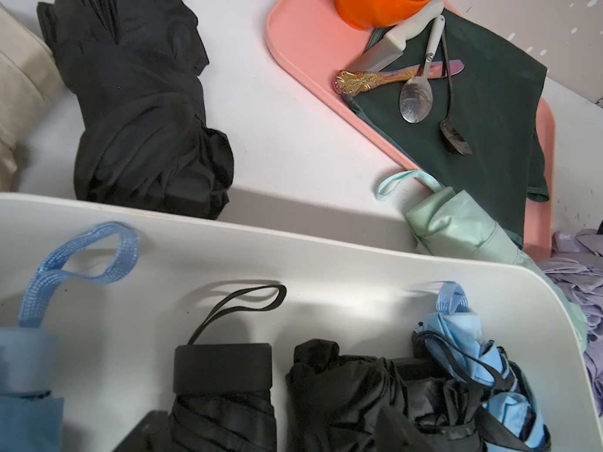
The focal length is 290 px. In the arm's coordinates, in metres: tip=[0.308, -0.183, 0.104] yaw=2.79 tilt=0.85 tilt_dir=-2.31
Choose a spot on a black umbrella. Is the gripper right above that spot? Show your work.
Black umbrella: at (223, 383)
Going straight down, the gripper lands at: (227, 395)
Gap right in the picture ~ -0.002 m
Gap up in the picture ~ 0.006 m
Picture right, in the arm's axes = (cos(yaw), sin(yaw)) = (cos(2.79), sin(2.79)) = (-0.939, 0.344)
Picture up, in the arm's axes = (-sin(yaw), cos(yaw)) = (-0.344, -0.939)
Move = gap right * picture right + gap up * picture up = -0.002 * (-0.939, 0.344) + 0.006 * (-0.344, -0.939) = (0.000, -0.006) m
Goal = tip + move = (0.308, -0.183) + (0.000, -0.006) = (0.308, -0.189) m
Distance to move = sqrt(0.000**2 + (-0.006)**2) = 0.006 m
Lined up (within 0.02 m)? 0.006 < 0.02, so yes
